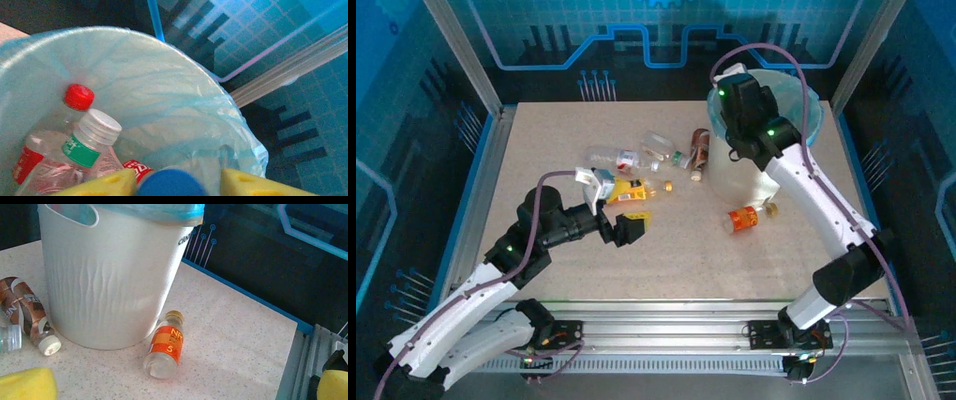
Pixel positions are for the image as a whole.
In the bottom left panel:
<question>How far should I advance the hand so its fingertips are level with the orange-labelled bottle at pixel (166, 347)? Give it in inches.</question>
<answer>11.1 inches</answer>
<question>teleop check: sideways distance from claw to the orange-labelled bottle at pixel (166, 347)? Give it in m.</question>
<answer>left by 0.032 meters</answer>
